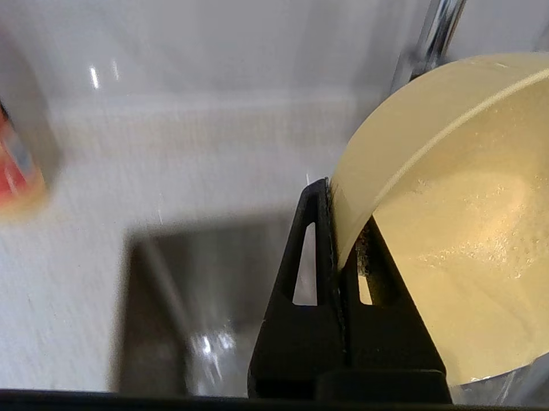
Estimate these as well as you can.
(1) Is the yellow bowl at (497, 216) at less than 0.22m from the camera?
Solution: Yes
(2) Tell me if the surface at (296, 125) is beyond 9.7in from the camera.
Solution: Yes
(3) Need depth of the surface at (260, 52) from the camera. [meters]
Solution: About 0.365m.
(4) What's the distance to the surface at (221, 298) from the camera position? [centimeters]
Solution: Looks like 41.6cm.
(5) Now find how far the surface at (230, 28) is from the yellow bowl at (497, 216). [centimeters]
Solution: 28.8cm or so.
